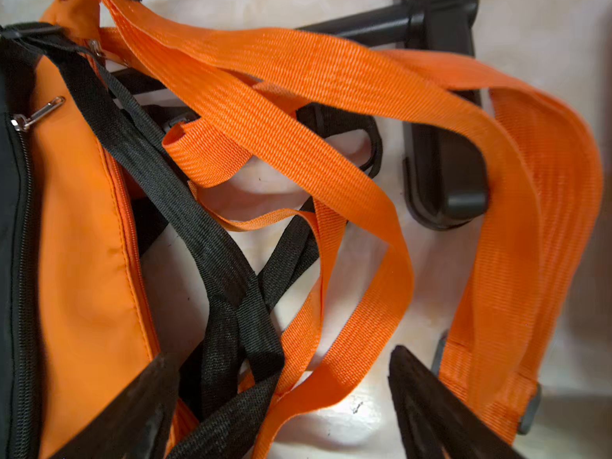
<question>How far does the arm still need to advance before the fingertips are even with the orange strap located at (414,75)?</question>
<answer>It's 6.0 centimetres.</answer>
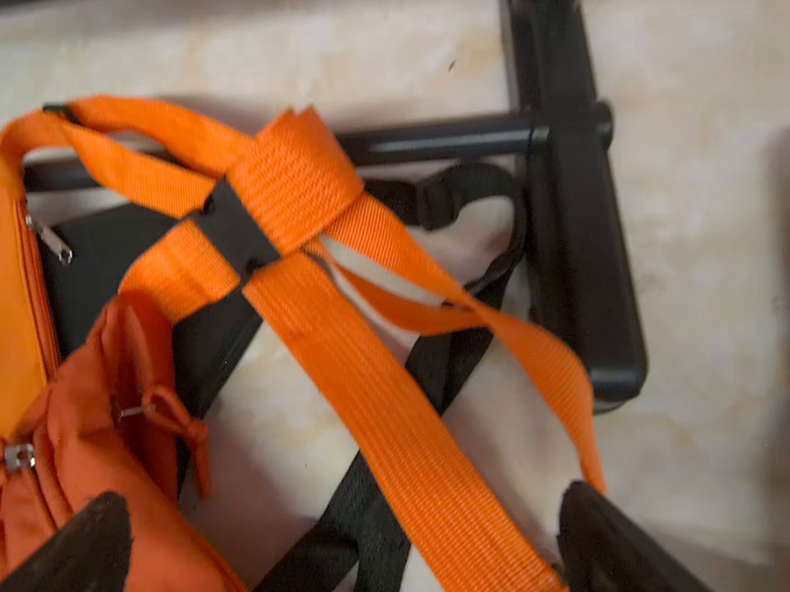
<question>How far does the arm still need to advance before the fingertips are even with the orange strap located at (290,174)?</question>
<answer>It's 11.4 centimetres.</answer>
